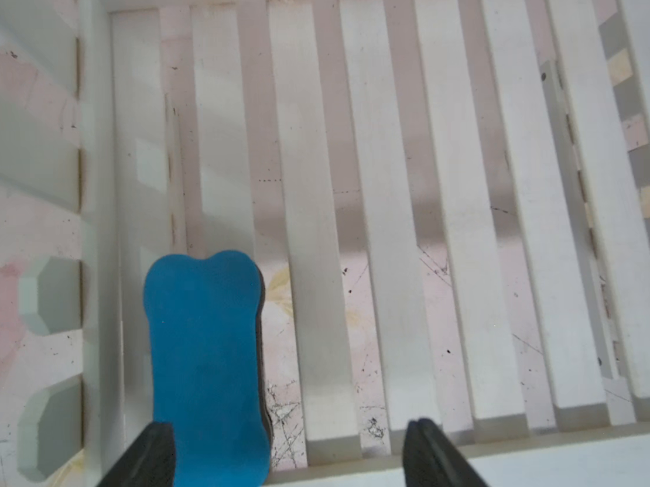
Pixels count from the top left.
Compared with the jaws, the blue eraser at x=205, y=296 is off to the left.
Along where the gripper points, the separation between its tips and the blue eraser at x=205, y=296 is 4.1 centimetres.
